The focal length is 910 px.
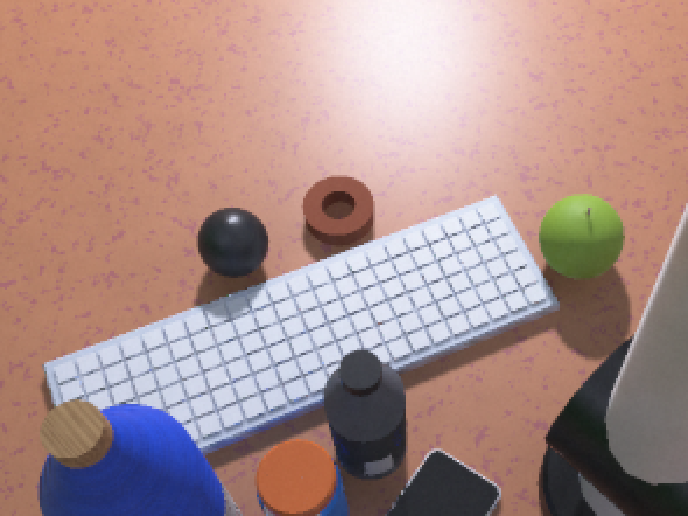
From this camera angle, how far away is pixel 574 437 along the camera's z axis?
600 mm

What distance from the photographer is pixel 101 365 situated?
80.5 centimetres

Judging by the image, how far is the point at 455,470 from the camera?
2.418 feet

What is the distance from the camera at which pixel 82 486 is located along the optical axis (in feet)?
1.56

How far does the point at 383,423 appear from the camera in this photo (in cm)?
65.2

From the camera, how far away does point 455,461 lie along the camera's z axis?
741 millimetres

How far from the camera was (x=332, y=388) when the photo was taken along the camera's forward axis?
657mm

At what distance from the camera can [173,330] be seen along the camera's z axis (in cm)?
81.4
